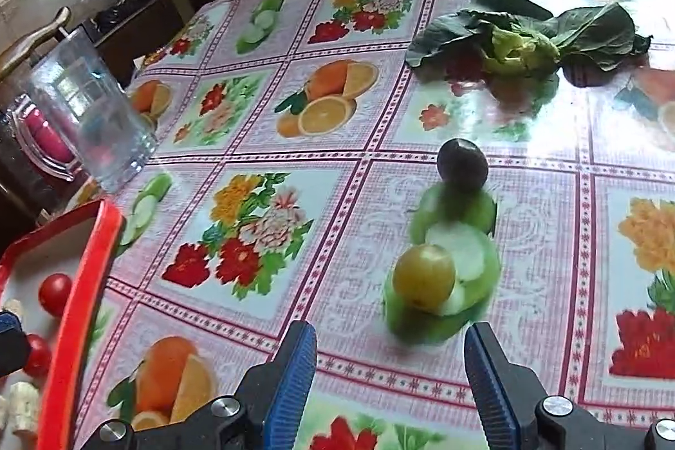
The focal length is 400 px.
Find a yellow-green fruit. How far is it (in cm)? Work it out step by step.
Position in the image: (423, 273)
Edges: (409, 305), (440, 248)
Apparent size = sqrt((440 - 409)**2 + (305 - 248)**2) = 65 px
Real size ~ 2.6 cm
Depth = focal length * real size / apparent size = 400 * 2.6 / 65 = 16.0 cm
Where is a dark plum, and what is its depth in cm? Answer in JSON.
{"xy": [461, 165], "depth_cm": 18.6}
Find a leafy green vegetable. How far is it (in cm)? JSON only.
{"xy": [526, 40], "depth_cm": 21.7}
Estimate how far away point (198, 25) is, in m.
0.408
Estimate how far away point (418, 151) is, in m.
0.226
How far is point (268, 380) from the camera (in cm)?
8.8
